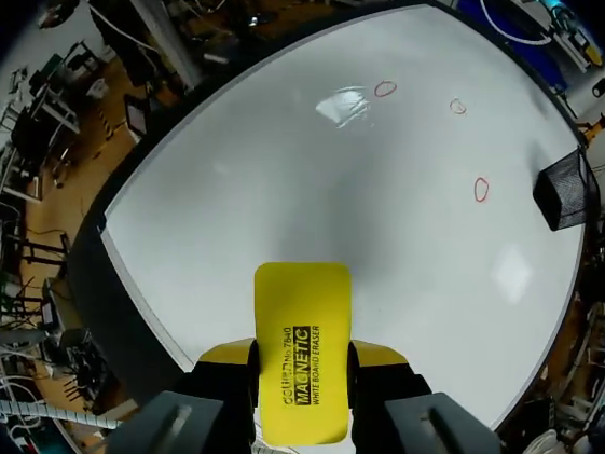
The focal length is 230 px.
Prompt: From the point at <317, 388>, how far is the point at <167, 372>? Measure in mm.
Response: That's roughly 191 mm.

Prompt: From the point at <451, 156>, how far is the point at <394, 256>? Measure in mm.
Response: That's roughly 135 mm.

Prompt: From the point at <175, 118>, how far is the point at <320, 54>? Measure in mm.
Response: That's roughly 215 mm.

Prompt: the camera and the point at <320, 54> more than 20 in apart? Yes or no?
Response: no

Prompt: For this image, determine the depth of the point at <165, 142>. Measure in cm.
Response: Roughly 23.4 cm from the viewpoint.

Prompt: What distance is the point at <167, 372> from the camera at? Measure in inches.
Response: I'd say 6.8 in.

